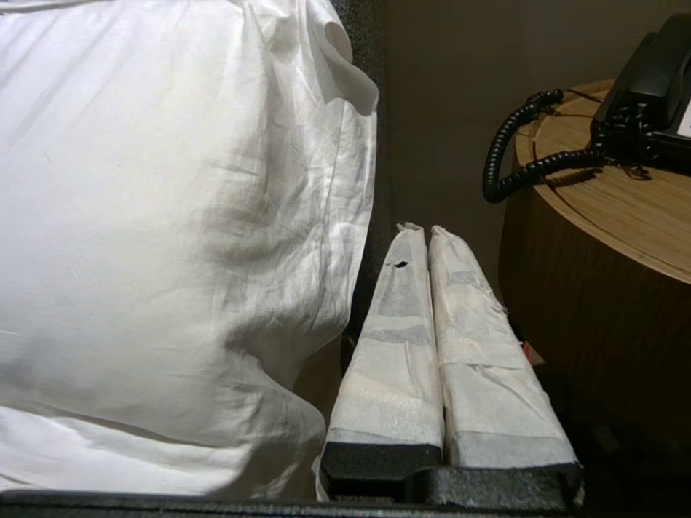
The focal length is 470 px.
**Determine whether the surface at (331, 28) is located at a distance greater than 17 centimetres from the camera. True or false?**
True

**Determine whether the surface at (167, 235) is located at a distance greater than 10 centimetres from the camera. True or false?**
True

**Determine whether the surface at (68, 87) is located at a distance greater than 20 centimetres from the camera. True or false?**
True

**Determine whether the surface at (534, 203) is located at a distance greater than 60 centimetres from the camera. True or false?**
False

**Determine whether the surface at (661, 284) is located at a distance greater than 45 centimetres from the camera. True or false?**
False

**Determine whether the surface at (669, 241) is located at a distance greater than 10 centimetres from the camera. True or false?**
True

